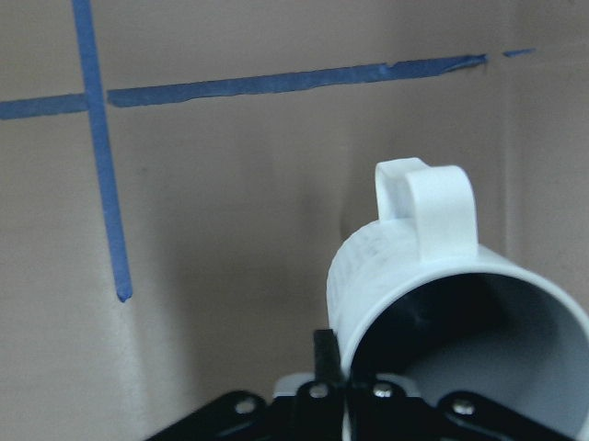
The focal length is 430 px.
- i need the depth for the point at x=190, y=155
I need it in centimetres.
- 24.1cm.
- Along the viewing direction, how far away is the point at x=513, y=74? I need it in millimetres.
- 243mm.
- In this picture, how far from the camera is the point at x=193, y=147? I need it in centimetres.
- 24.0cm.
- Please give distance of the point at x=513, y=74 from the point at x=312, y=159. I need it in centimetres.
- 12.5cm.
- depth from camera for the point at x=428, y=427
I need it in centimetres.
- 10.0cm.
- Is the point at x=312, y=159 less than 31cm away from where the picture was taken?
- Yes.
